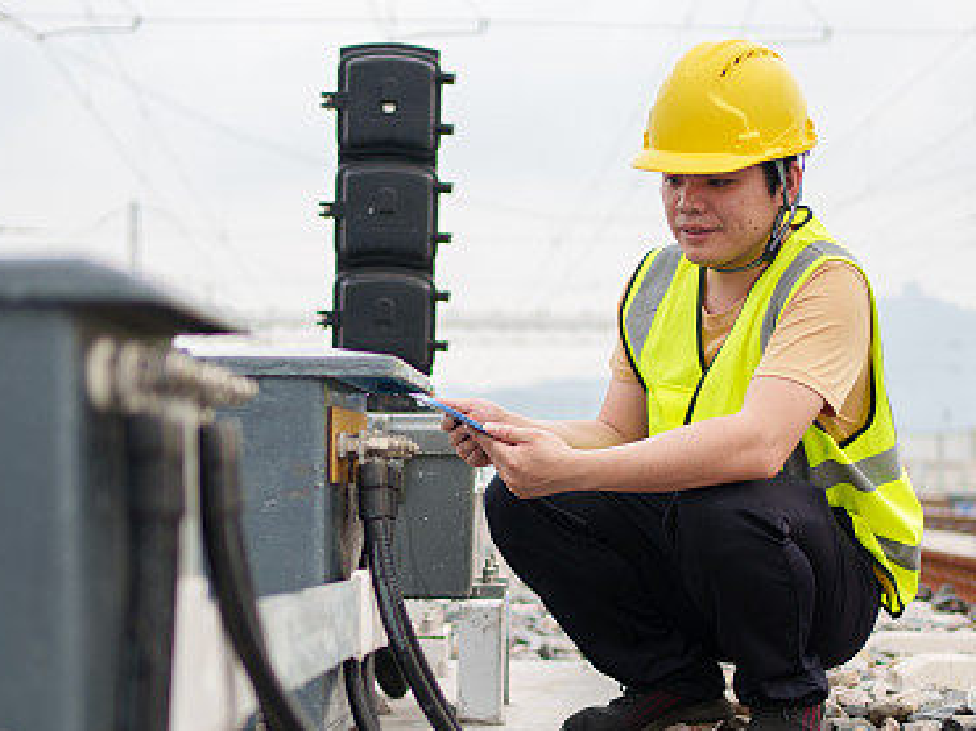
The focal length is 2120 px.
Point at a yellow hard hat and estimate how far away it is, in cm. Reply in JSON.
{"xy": [724, 112], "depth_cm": 287.1}
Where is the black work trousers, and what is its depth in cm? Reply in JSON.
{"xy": [695, 581], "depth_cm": 292.6}
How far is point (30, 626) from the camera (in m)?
1.459
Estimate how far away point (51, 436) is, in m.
1.453
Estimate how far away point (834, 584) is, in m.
2.973
